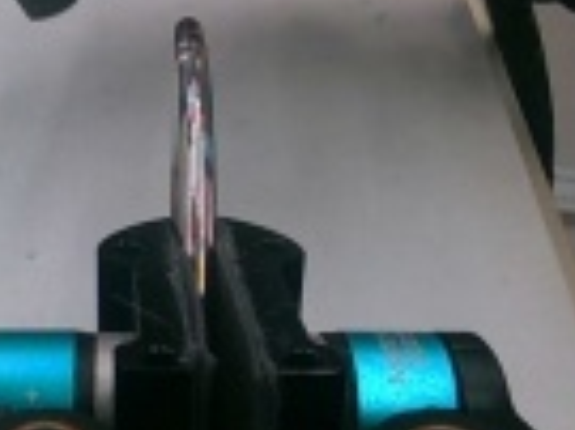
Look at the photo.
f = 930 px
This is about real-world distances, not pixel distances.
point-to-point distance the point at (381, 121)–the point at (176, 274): 26.3 cm
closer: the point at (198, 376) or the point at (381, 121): the point at (198, 376)
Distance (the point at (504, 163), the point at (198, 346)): 27.4 cm
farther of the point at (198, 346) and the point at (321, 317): the point at (321, 317)
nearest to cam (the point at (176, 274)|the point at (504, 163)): the point at (176, 274)
